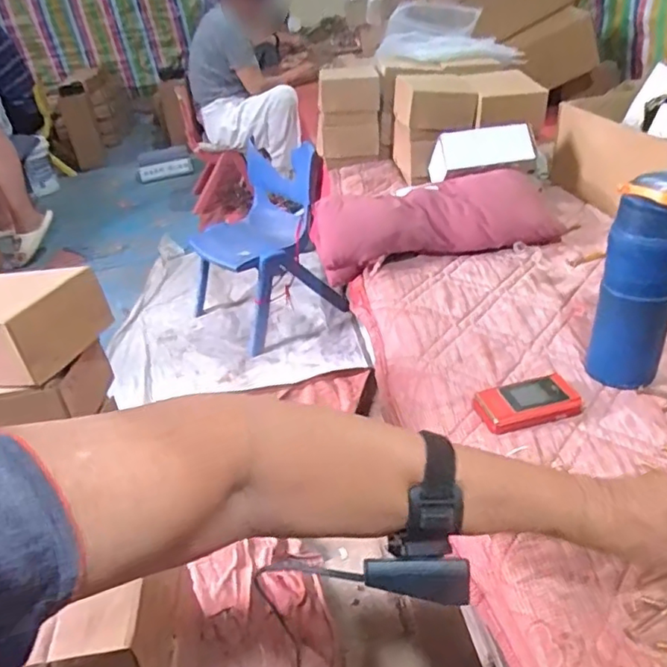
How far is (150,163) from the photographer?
267.1 cm

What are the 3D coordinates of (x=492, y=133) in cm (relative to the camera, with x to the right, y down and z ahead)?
(28.0, -35.3, 102.2)

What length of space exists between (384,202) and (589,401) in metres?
0.472

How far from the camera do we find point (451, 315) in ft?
2.583

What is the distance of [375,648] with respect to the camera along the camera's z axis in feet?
2.763

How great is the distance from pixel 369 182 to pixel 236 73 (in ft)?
3.669

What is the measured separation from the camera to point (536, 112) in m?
1.114

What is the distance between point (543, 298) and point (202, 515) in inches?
25.31

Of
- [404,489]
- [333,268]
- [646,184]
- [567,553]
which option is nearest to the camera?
[404,489]

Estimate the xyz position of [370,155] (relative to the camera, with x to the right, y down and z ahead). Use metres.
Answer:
(0.082, -0.396, 1.290)

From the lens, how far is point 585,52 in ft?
4.988

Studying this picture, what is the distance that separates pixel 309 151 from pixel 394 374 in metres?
0.864

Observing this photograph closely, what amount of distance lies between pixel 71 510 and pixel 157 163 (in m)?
2.646

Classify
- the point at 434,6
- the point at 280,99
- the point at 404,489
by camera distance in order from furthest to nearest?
the point at 280,99
the point at 434,6
the point at 404,489

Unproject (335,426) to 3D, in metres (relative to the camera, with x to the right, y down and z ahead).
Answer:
(0.001, 0.055, 0.341)

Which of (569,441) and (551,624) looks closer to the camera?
(551,624)

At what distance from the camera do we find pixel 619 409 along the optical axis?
612 millimetres

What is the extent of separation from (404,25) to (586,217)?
661 millimetres

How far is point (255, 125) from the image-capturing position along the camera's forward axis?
2090mm

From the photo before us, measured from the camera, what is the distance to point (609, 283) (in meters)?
0.604

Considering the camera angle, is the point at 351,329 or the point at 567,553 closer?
the point at 567,553

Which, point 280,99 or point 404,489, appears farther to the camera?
point 280,99

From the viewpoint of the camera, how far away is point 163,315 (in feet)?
5.809
